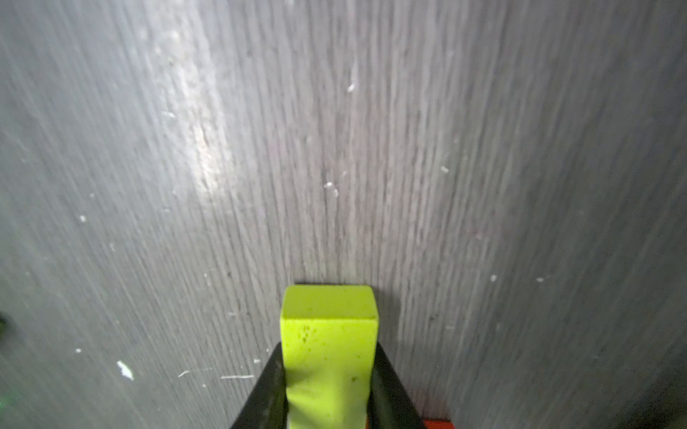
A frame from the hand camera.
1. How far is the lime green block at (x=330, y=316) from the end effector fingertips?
~3.4 cm
